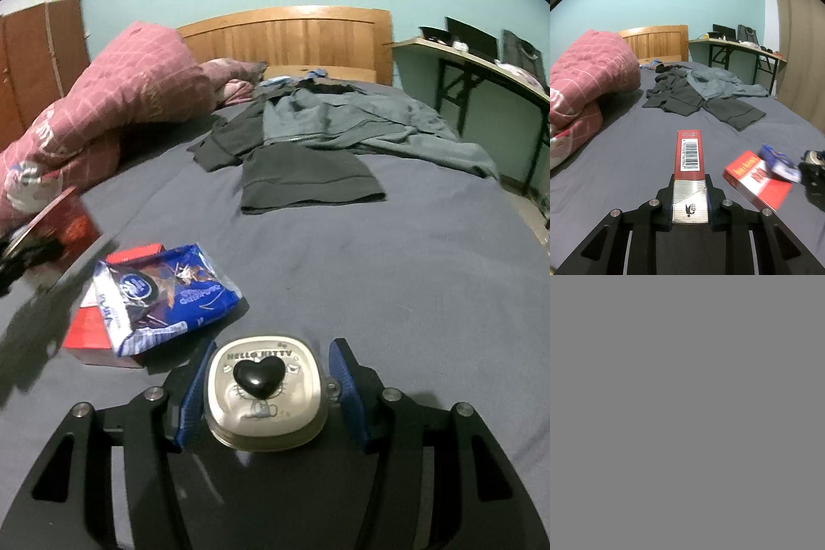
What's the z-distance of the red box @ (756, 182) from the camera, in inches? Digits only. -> 6.1
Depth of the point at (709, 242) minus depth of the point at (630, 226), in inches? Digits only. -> 2.1
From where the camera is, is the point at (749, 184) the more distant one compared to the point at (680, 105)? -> No
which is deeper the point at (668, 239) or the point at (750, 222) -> point at (668, 239)
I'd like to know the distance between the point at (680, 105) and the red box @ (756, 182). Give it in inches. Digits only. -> 10.2
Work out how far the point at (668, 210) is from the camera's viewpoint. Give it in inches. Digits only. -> 2.8
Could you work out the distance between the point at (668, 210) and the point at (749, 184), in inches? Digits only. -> 5.0
